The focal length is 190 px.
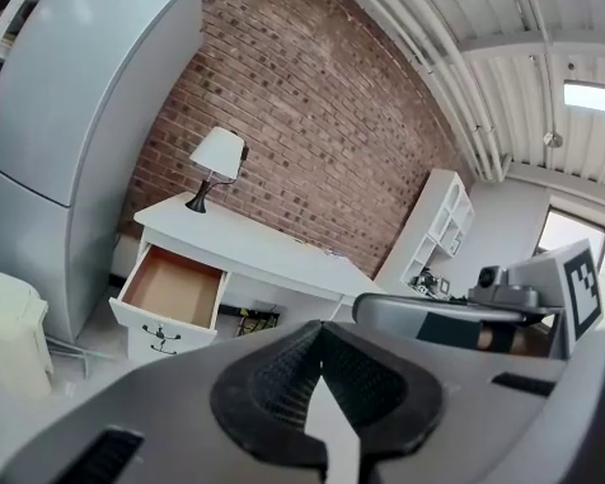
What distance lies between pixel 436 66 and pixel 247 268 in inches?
82.93

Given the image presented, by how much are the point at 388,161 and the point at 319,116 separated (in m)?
0.75

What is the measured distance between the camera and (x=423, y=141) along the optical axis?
156.4cm

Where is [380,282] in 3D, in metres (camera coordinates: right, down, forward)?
(0.793, 0.429, 1.861)

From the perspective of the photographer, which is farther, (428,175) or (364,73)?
(428,175)

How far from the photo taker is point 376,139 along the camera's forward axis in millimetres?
1359

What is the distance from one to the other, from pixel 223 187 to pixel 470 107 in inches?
94.77

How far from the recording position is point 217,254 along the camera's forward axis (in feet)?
2.13

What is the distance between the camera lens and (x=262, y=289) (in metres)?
1.25

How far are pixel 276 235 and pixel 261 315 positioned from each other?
0.72 m

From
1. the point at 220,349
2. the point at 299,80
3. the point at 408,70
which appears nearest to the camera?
the point at 220,349

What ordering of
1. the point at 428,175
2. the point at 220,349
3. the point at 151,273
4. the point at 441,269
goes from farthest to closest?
the point at 441,269
the point at 428,175
the point at 151,273
the point at 220,349

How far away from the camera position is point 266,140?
1.08 meters

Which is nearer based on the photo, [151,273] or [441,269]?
[151,273]

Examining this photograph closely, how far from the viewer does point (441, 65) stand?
96.6 centimetres

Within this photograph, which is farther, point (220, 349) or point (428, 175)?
point (428, 175)

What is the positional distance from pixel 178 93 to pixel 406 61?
1.84m

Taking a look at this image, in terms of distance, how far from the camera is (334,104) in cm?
112.7

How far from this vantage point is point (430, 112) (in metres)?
1.45

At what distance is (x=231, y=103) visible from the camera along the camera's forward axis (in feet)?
3.01

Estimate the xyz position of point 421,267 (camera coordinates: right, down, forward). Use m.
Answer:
(1.230, 0.287, 1.786)

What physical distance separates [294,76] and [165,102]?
778 mm

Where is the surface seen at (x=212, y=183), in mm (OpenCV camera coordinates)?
(-502, -316, 994)
